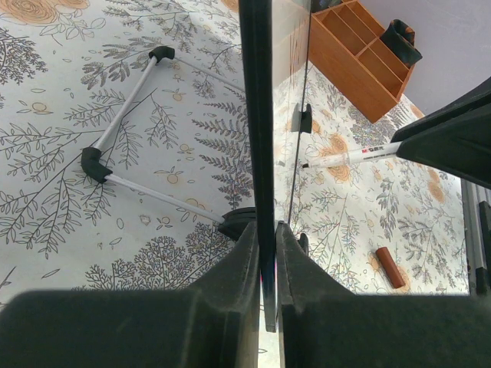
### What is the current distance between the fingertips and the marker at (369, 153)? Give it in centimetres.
11.8 centimetres

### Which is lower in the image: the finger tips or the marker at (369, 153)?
the finger tips

